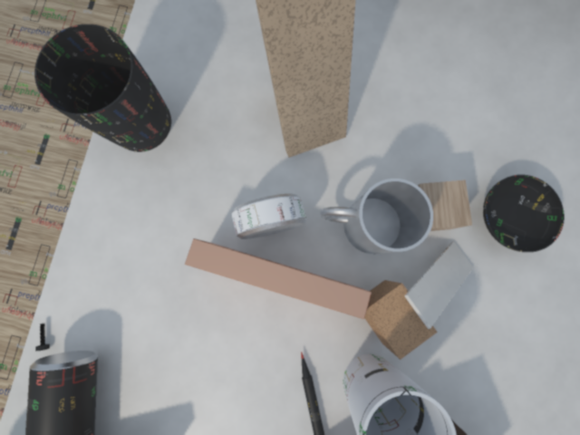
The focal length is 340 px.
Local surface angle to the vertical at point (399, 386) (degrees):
1
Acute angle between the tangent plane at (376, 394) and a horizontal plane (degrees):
89
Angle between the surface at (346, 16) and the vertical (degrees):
18
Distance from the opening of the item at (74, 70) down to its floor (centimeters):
13
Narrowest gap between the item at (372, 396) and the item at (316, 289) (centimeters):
5
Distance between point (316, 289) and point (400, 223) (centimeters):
16
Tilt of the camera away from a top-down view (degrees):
7
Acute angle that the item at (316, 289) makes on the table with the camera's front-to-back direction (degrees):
73
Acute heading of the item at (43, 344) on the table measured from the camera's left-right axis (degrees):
84
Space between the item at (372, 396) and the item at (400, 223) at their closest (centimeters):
12
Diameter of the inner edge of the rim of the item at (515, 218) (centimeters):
9
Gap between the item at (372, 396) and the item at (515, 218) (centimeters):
20
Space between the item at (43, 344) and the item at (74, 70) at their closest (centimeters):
24
